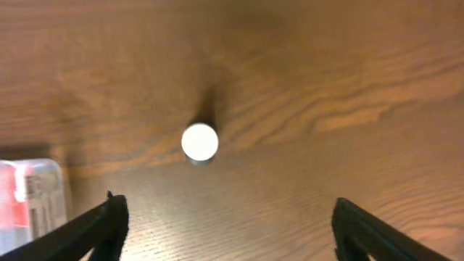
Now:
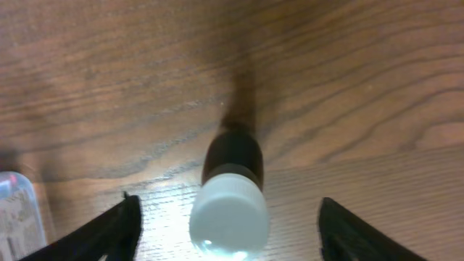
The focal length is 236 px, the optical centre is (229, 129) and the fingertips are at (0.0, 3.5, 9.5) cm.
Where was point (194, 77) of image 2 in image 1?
[176, 93]
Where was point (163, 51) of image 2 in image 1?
[158, 78]
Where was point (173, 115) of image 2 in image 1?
[162, 118]
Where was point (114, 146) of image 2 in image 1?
[121, 139]
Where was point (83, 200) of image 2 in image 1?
[97, 179]
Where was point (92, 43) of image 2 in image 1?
[111, 73]
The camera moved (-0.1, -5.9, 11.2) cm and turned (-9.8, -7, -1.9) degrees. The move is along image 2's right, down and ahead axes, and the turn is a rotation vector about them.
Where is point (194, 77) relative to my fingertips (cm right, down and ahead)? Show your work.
Match in image 1: (176, 93)
Lens distortion: small
Corrected for the turn = (176, 93) rotated by (9.8, 7, 1.9) degrees = (206, 50)
Disparity in y = 50 − 77 = -27 px
Pixels from centre = 50 − 129 = -79 px
Depth = (focal length × move down − pixels from centre × move ahead) ÷ disparity = (236 × (-5.9) − (-79) × 11.2) ÷ (-27) = (-1392.4 − (-884.8)) ÷ (-27) = -507.6 ÷ (-27) = 18.8 cm
Right of the camera = (x − centre x) × depth ÷ focal length = (194 − 229) × 18.8 ÷ 236 = -2.8 cm
Down from the camera = (y − centre y) × depth ÷ focal length = (77 − 129) × 18.8 ÷ 236 = -4.1 cm
From the fingertips = (right, down, depth) − fingertips = (-2.8, -4.1, 18.8) − (0.0, 3.5, 9.5) = (-2.8, -7.6, 9.3) cm
Would the fingertips close on that exact spot? no
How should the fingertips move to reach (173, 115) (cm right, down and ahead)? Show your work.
Match in image 1: (162, 118)
Lens distortion: small
Corrected for the turn = (162, 118) rotated by (9.8, 7, 1.9) degrees = (192, 76)
Disparity in y = 76 − 115 = -39 px
Pixels from centre = 76 − 129 = -53 px
Depth = (focal length × move down − pixels from centre × move ahead) ÷ disparity = (236 × (-5.9) − (-53) × 11.2) ÷ (-39) = (-1392.4 − (-593.6)) ÷ (-39) = -798.8 ÷ (-39) = 20.5 cm
Right of the camera = (x − centre x) × depth ÷ focal length = (173 − 229) × 20.5 ÷ 236 = -4.9 cm
Down from the camera = (y − centre y) × depth ÷ focal length = (115 − 129) × 20.5 ÷ 236 = -1.2 cm
From the fingertips = (right, down, depth) − fingertips = (-4.9, -1.2, 20.5) − (0.0, 3.5, 9.5) = (-4.9, -4.7, 11.0) cm
Would the fingertips close on that exact spot? no
